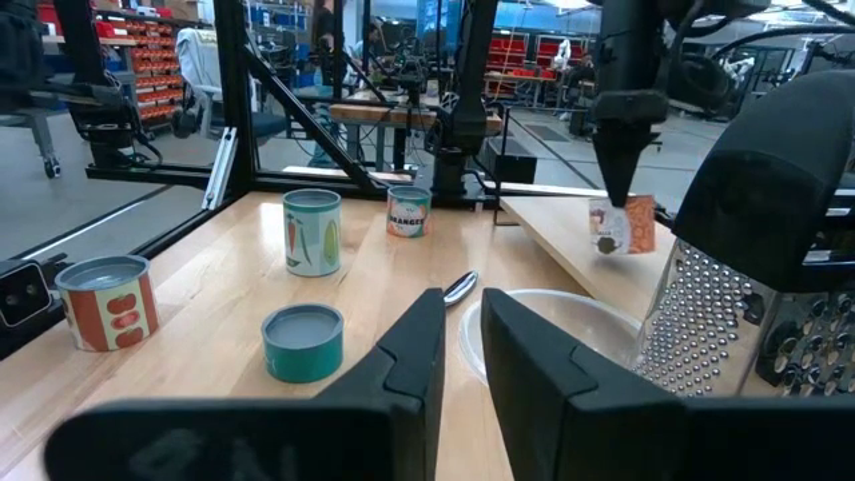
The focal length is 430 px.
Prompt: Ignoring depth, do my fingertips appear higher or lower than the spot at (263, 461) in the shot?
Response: Higher.

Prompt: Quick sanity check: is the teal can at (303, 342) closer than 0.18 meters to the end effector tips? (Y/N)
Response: N.

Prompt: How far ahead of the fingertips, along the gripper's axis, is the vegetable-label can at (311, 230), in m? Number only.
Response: 0.348

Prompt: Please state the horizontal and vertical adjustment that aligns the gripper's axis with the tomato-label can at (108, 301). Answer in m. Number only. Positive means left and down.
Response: (0.262, 0.110)

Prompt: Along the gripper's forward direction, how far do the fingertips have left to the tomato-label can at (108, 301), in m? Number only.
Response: 0.205

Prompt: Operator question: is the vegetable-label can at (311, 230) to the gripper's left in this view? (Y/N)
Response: Y.

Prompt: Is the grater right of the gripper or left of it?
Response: right

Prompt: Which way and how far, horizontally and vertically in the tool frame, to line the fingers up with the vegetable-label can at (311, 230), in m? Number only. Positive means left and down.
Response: (0.135, 0.101)

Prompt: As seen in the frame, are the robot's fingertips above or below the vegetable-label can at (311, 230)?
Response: Below.

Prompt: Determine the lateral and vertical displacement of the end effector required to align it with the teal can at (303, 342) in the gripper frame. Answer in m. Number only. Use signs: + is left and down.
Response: (0.108, 0.142)

